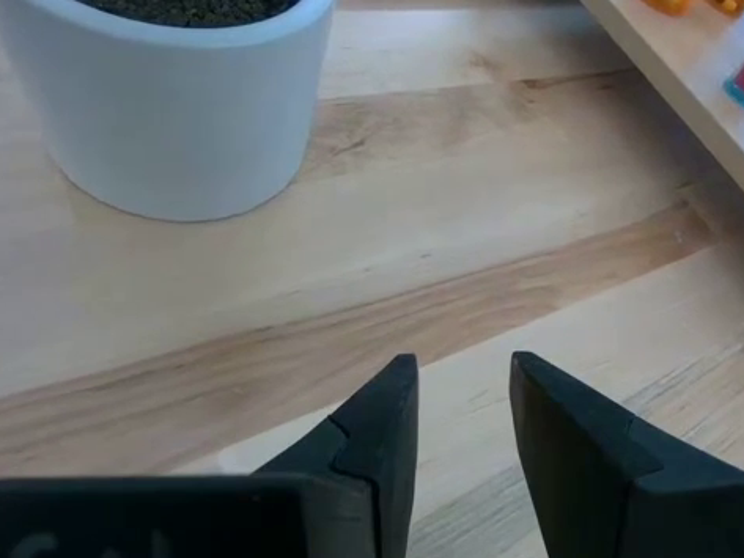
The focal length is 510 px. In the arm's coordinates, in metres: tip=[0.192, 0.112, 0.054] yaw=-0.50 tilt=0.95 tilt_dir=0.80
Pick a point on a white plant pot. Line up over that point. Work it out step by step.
White plant pot: pixel (176, 104)
Going straight down, the gripper lands at: (380, 448)
Offset right in the image ≈ -0.074 m
Offset up in the image ≈ 0.069 m
Image right, in the arm's axes = (cos(yaw), sin(yaw)) = (cos(-0.50), sin(-0.50)) = (0.878, -0.479)
Image up, in the arm's axes = (-sin(yaw), cos(yaw)) = (0.479, 0.878)
Move = offset right × image right + offset up × image up = -0.074 × (0.878, -0.479) + 0.069 × (0.479, 0.878) = (-0.032, 0.096) m
Goal = tip + move = (0.192, 0.112) + (-0.032, 0.096) = (0.160, 0.208) m
Length of the move = √((-0.032)² + 0.096²) = 0.101 m
Lined up before the move (within 0.02 m)? 0.101 ≥ 0.02, so no
